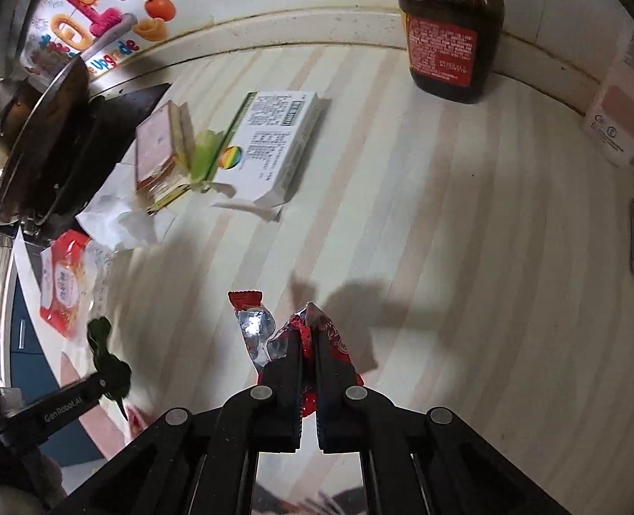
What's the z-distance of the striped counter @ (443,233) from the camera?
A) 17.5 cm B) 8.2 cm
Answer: A) 17.5 cm
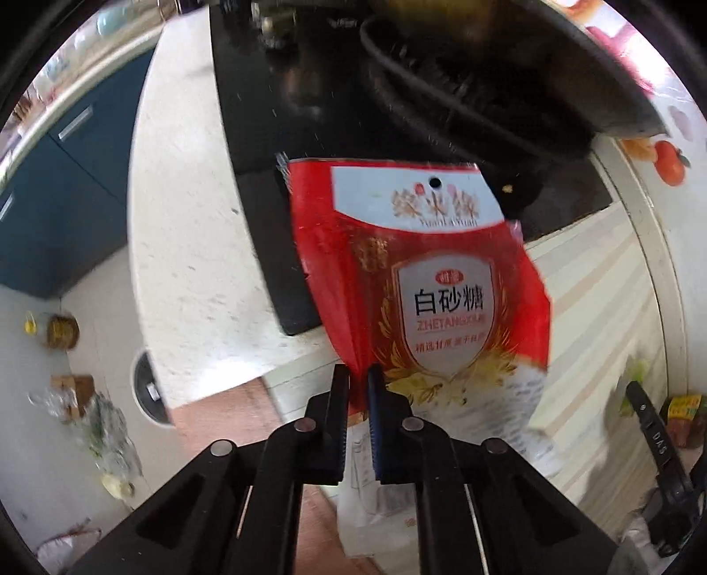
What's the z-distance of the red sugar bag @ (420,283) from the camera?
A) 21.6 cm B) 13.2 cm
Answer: B) 13.2 cm
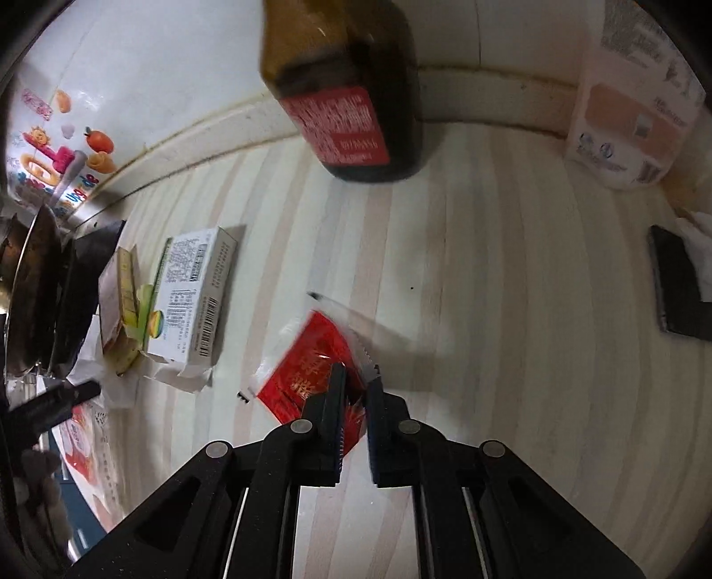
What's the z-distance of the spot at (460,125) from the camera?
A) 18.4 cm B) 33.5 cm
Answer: A) 18.4 cm
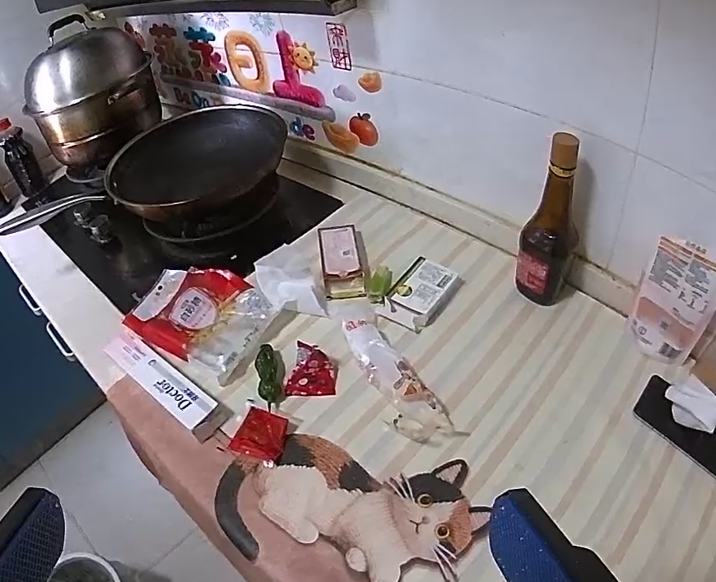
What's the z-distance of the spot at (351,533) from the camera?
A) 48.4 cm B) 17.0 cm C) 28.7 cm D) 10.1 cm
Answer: A) 48.4 cm
